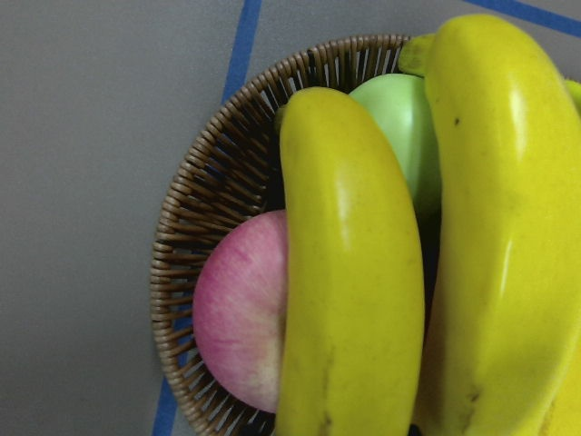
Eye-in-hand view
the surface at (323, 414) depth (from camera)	12 centimetres
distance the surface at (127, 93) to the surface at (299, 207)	14 centimetres
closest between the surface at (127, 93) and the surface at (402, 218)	the surface at (402, 218)
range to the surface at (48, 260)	22 centimetres
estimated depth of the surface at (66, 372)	22 centimetres
